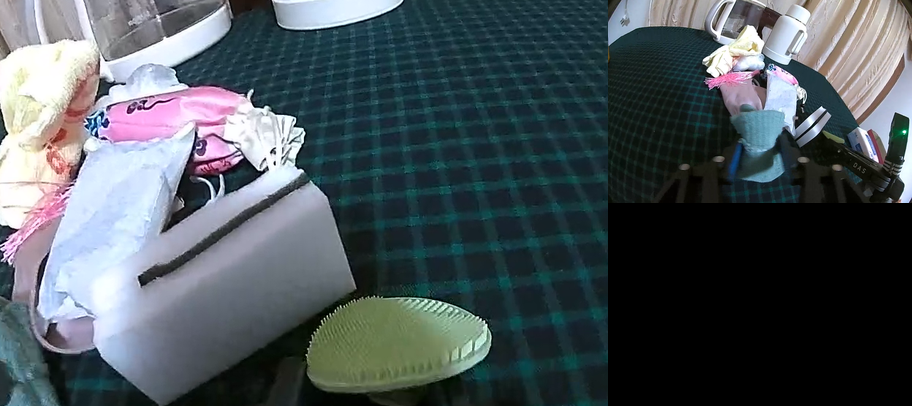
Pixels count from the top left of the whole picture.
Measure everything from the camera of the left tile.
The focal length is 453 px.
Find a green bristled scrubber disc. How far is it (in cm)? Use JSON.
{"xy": [402, 342], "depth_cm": 11.6}
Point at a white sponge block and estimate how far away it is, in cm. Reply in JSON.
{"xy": [231, 284], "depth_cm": 13.0}
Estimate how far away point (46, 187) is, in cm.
22.7
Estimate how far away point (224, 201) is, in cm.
14.3
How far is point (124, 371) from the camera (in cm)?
12.3
